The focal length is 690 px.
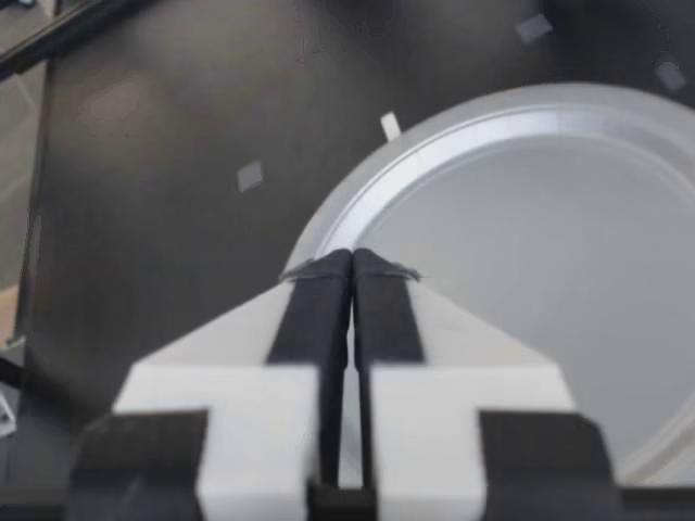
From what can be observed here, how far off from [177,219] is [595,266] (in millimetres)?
296

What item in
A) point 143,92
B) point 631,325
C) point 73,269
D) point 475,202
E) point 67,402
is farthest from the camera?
point 143,92

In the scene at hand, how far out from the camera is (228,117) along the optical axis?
543mm

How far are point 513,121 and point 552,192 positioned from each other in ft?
0.18

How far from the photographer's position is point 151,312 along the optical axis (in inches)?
18.16

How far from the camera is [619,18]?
1.361 feet

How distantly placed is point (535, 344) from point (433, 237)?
0.298ft

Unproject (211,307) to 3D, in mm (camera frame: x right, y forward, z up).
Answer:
(-84, 439, -24)

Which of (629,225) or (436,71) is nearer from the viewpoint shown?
(629,225)

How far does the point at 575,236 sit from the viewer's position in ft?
1.15

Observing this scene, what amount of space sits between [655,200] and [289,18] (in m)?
0.36

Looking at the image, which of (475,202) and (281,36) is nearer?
(475,202)

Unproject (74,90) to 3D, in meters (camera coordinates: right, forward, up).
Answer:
(-0.268, 0.686, 0.179)

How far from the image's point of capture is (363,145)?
0.46 m

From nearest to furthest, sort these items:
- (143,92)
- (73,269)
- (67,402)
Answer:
(67,402) → (73,269) → (143,92)

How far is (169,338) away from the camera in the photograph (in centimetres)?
44.2

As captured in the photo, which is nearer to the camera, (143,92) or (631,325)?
(631,325)

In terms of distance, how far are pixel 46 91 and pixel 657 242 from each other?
24.44 inches

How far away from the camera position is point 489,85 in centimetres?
43.4

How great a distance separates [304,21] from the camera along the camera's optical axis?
1.860 feet

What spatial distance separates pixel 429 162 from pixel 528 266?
10.0cm

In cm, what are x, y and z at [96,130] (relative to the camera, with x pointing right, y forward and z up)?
(-22.4, 62.4, 12.6)

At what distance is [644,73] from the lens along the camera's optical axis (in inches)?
15.18
